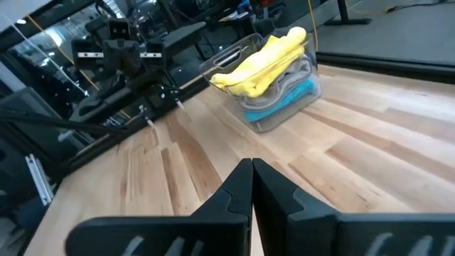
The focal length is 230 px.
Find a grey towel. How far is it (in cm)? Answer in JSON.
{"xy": [297, 72], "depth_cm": 41.1}
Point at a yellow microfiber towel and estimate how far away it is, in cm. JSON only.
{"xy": [247, 82], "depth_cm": 37.5}
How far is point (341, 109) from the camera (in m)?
0.356
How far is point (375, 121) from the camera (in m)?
0.307
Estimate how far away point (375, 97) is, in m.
0.343
